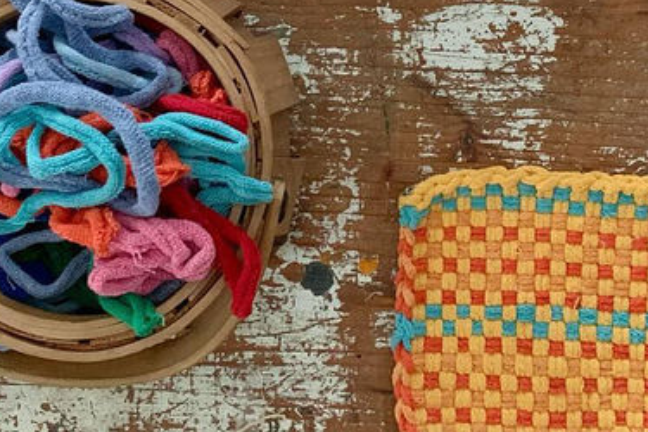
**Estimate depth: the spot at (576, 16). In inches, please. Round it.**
30in

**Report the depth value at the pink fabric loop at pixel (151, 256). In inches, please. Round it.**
25in

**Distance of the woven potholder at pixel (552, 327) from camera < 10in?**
no

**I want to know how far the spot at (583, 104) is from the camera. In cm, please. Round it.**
77cm

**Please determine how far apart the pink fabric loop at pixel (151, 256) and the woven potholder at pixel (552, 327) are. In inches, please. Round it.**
9in

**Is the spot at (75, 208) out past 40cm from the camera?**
yes

